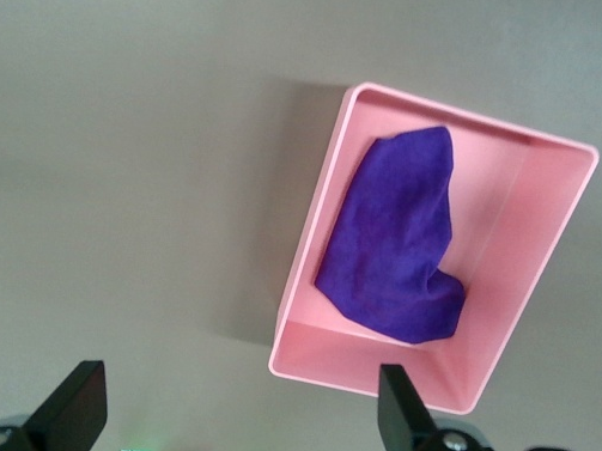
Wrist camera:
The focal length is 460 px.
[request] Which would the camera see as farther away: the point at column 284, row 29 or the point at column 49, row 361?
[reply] The point at column 49, row 361 is the more distant one.
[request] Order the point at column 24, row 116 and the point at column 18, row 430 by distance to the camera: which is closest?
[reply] The point at column 18, row 430 is in front.
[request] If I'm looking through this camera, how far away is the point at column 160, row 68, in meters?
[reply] Its depth is about 0.477 m.
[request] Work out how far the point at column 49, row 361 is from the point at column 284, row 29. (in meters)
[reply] About 0.517 m, straight-line.
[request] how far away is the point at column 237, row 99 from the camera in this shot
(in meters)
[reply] Roughly 0.494 m from the viewpoint.
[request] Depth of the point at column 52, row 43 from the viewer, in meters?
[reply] Somewhere near 0.462 m.
